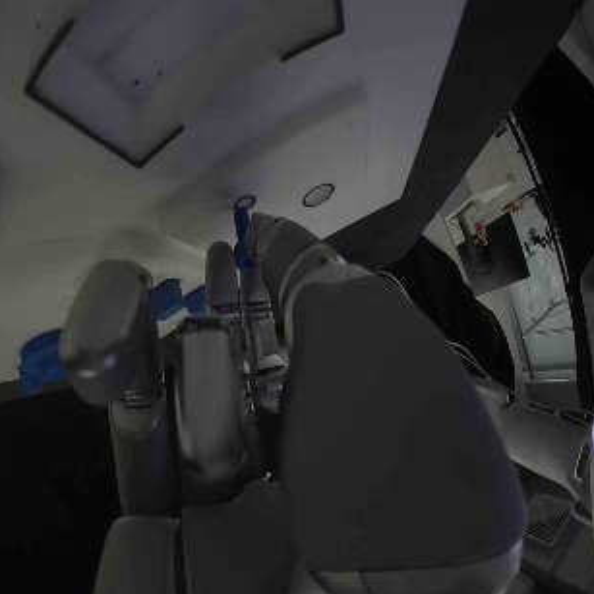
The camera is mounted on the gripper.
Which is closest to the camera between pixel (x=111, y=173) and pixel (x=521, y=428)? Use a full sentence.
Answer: Of pixel (x=111, y=173) and pixel (x=521, y=428), nearest the camera position is pixel (x=111, y=173).
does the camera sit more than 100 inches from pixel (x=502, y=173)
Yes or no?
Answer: No.
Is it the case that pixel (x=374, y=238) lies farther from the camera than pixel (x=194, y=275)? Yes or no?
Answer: Yes.
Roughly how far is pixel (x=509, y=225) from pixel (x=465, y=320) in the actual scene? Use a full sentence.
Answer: Measured point to point, pixel (x=509, y=225) and pixel (x=465, y=320) are 24.9 inches apart.
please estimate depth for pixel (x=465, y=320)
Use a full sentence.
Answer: The camera sees pixel (x=465, y=320) at a depth of 47.8 inches.
